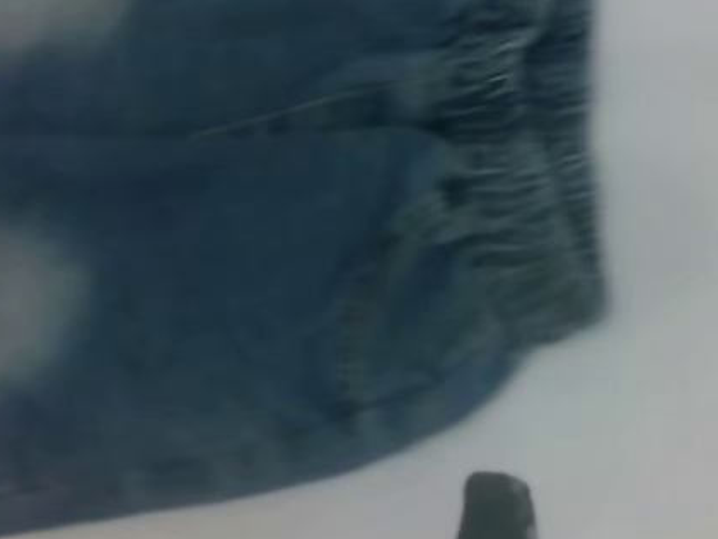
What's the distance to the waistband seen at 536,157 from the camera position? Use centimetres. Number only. 50.4
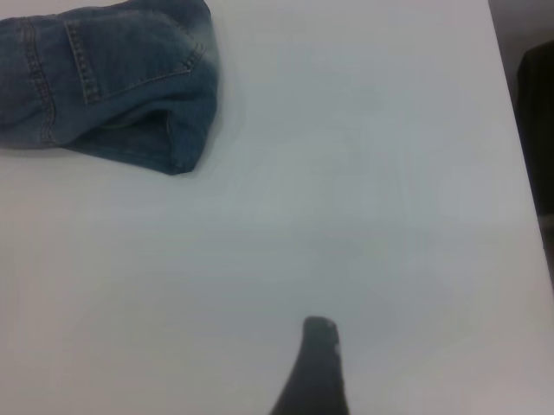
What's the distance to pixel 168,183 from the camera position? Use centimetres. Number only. 52.7
